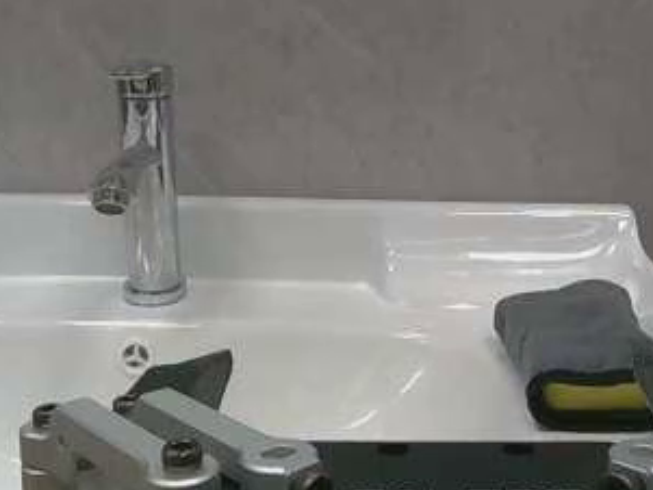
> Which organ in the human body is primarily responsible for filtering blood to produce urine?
The kidneys
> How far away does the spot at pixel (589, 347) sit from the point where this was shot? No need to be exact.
about 50 cm
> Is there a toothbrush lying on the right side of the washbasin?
No, there is no toothbrush there.
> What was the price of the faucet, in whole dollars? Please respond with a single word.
Unknown
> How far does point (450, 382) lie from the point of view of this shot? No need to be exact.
about 59 cm
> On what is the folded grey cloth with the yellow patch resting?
On the white washbasin
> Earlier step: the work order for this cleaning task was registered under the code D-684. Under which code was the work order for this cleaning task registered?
The work order was registered under the code D-684.
